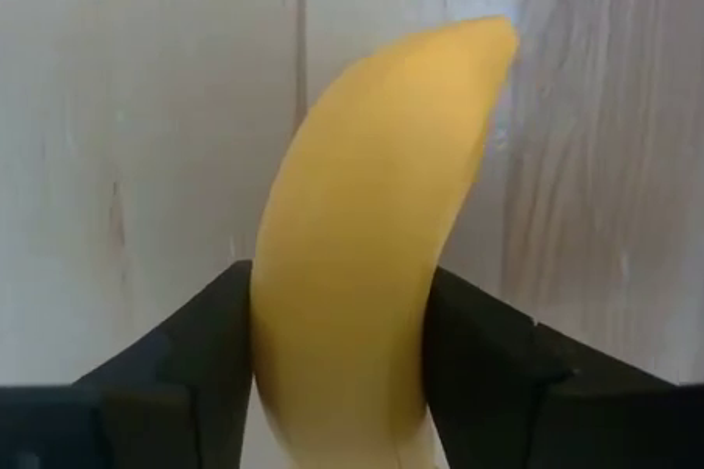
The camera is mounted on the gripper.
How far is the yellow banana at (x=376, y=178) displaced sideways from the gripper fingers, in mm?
Right 5 mm.

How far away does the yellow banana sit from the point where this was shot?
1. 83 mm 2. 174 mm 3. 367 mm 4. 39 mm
1.

